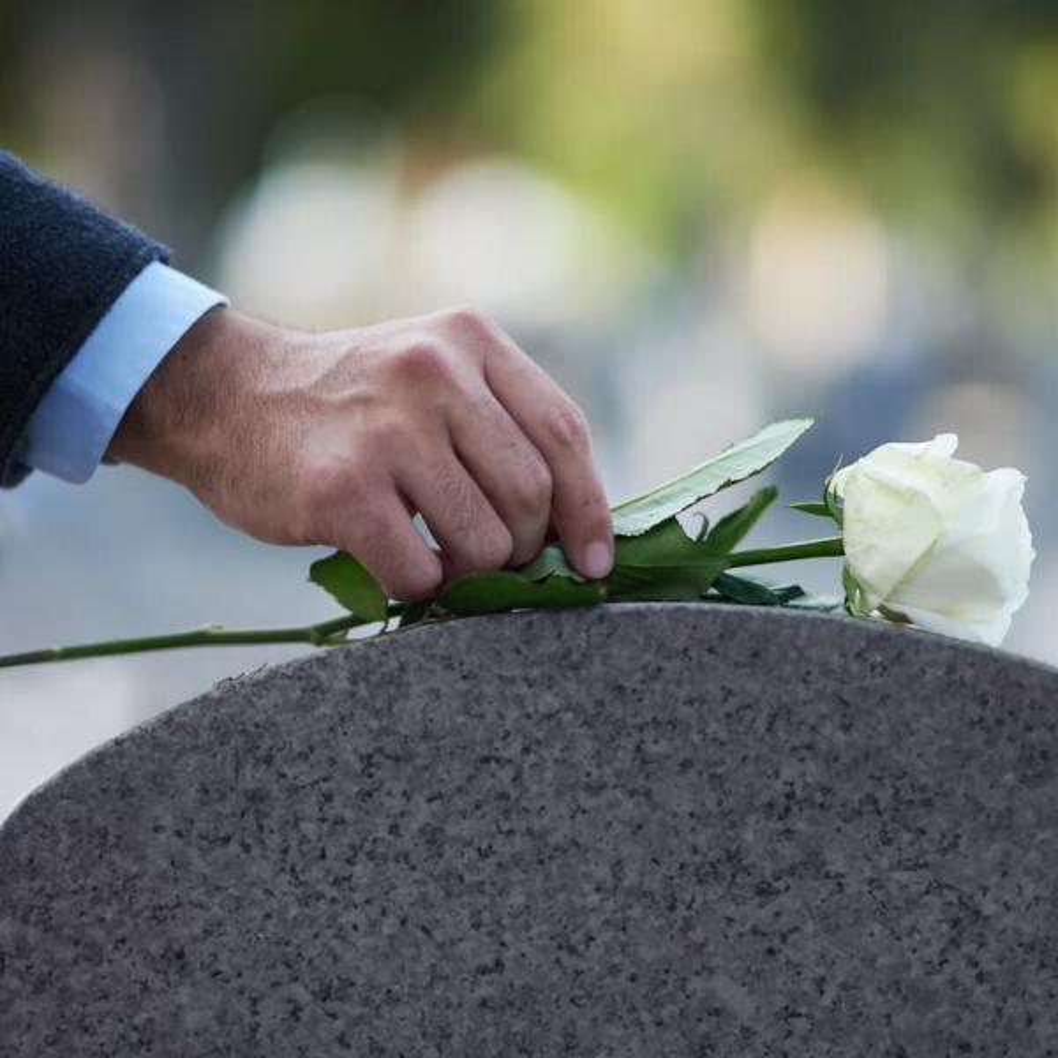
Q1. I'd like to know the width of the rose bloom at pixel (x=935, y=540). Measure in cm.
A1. The physical width of the rose bloom at pixel (x=935, y=540) comes out to 5.9 cm.

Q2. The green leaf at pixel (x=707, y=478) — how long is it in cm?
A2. The true length of the green leaf at pixel (x=707, y=478), not its pixel size, is 6.8 cm.

